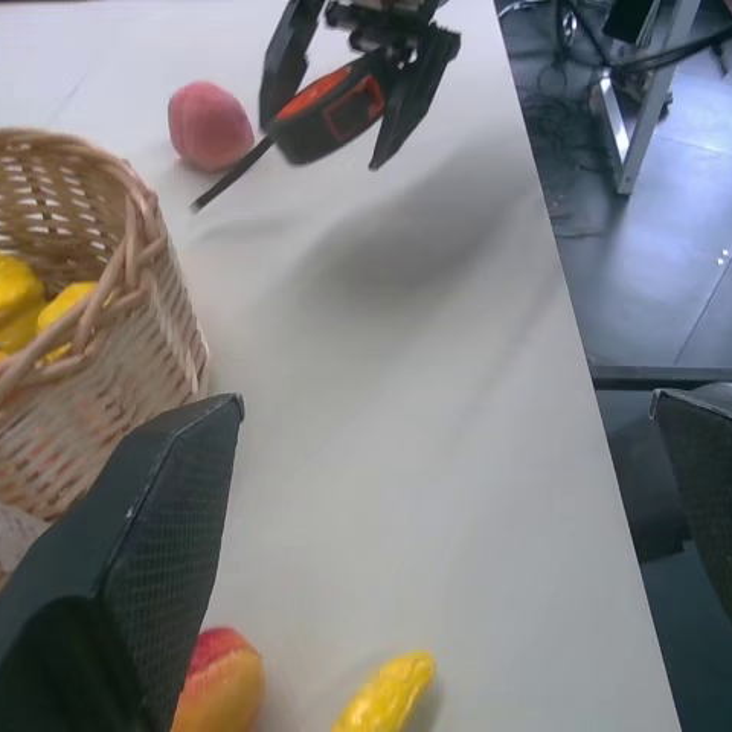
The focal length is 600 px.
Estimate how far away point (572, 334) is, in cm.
31.9
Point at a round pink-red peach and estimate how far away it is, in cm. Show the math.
Pixel: (209, 125)
Edge pixels: (172, 144), (244, 108)
Apparent size = √((244 − 172)² + (144 − 108)²) = 80 px
True size ≈ 5.7 cm
Distance = focal length × true size ÷ apparent size = 600 × 5.7 ÷ 80 = 42.8 cm
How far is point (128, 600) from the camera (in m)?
0.059
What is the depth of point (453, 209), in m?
0.387
